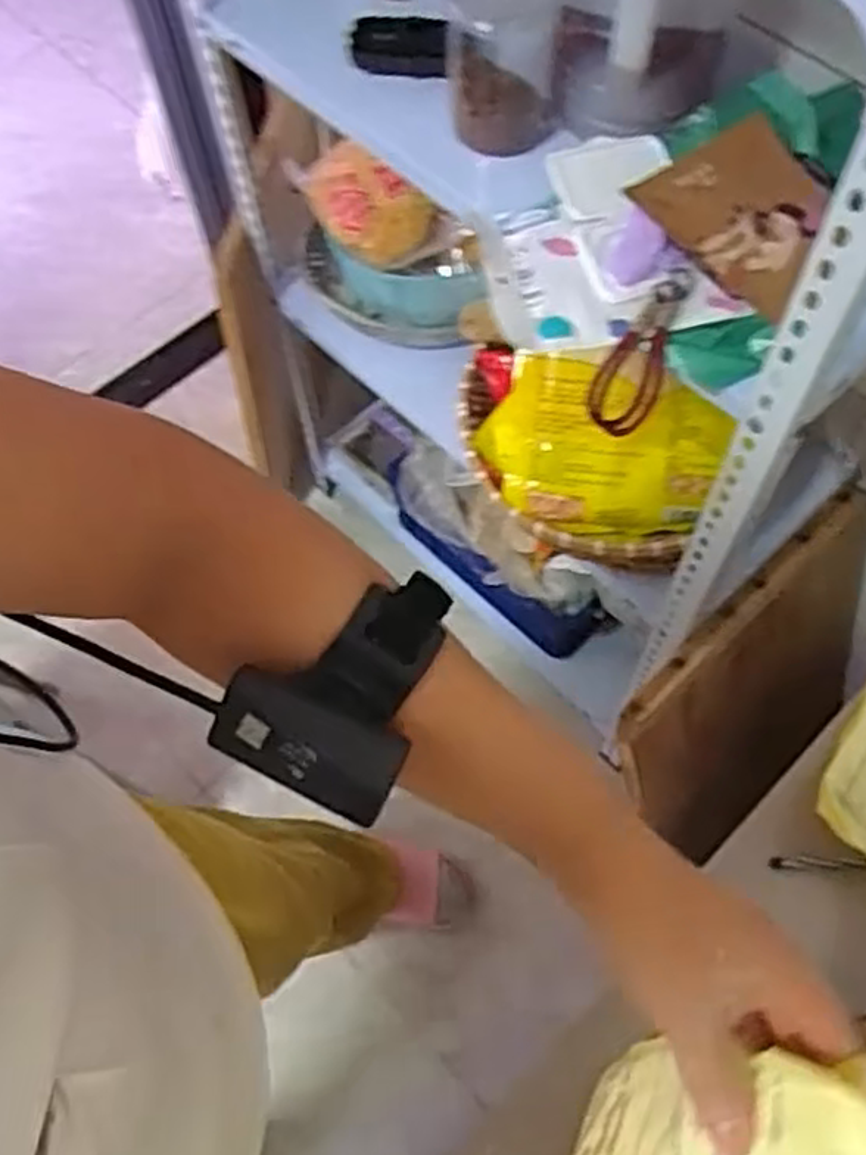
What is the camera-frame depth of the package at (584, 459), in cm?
97.7
